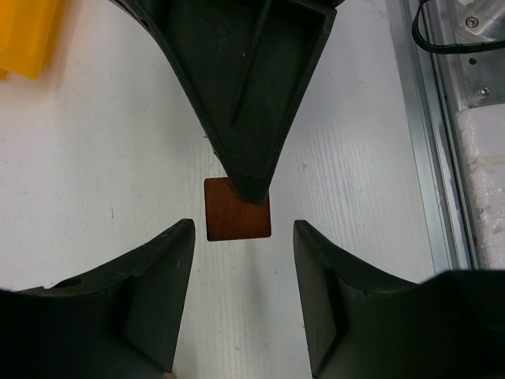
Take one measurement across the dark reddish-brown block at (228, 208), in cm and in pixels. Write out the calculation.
True size ~ 3.1 cm
Edges: (205, 210), (269, 206)
Size in pixels = sqrt((269 - 205)**2 + (210 - 206)**2) = 64 px
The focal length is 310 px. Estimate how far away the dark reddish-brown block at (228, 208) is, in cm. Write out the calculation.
Depth = focal length * true size / size in pixels = 310 * 3.1 / 64 = 15.0 cm
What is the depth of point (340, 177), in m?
0.276
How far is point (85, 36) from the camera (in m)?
0.303
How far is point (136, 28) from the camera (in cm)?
30.1
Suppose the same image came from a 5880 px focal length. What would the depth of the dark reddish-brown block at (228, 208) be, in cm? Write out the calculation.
Depth = focal length * true size / size in pixels = 5880 * 3.1 / 64 = 284.8 cm
